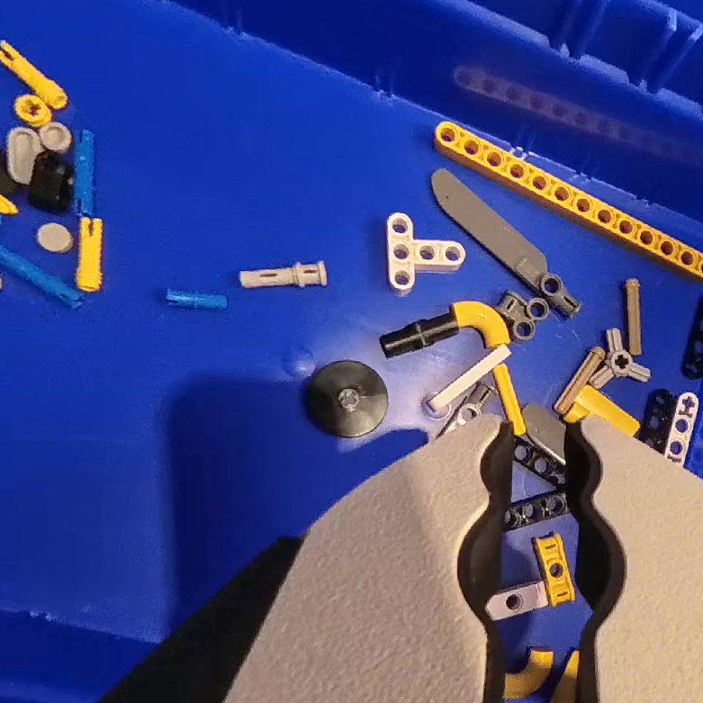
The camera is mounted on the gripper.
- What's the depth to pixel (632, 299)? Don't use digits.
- two hundred thirty-four millimetres
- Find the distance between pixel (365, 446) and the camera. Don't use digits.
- two hundred thirty-three millimetres
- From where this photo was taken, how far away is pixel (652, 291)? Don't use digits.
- two hundred forty-one millimetres
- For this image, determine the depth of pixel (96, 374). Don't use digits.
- two hundred thirty-eight millimetres
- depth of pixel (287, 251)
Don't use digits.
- two hundred forty-four millimetres
